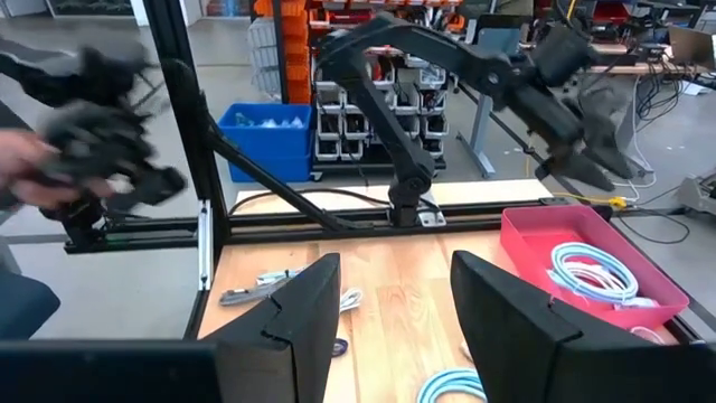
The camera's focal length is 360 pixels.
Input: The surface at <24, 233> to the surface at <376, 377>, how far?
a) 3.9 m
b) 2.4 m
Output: b
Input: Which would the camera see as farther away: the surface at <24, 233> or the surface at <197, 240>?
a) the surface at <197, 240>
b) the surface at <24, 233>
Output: b
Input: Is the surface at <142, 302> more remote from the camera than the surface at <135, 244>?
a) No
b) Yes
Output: b
